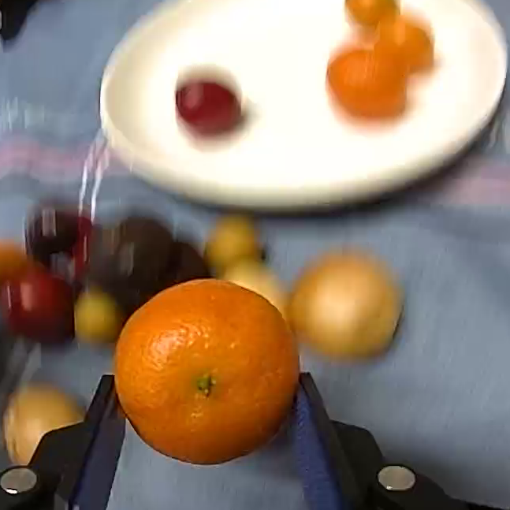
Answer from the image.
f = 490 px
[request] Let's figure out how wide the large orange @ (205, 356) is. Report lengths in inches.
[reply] 1.7
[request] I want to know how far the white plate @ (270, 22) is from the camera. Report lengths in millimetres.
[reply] 336
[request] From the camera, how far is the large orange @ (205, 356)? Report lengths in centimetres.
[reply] 10.1
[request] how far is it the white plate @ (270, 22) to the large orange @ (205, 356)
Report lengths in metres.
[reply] 0.315
